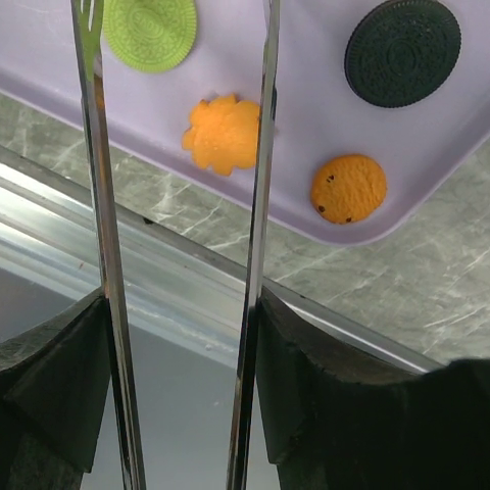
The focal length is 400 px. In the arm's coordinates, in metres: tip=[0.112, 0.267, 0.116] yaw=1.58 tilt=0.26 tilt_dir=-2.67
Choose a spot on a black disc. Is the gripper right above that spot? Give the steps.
Black disc: at (404, 46)
Spot straight below the gripper: (210, 172)
Gap right in the picture ≈ 0.085 m
Gap up in the picture ≈ 0.068 m
Picture right, in the arm's axes = (cos(yaw), sin(yaw)) = (cos(1.58), sin(1.58)) = (-0.009, 1.000)
Picture up, in the arm's axes = (-sin(yaw), cos(yaw)) = (-1.000, -0.009)
Move = gap right * picture right + gap up * picture up = 0.085 * (-0.009, 1.000) + 0.068 * (-1.000, -0.009) = (-0.069, 0.084) m
Target = tip + move = (0.112, 0.267) + (-0.069, 0.084) = (0.043, 0.351) m
Distance to move = sqrt((-0.069)^2 + 0.084^2) = 0.109 m
Lined up (within 0.02 m)? 0.109 >= 0.02, so no
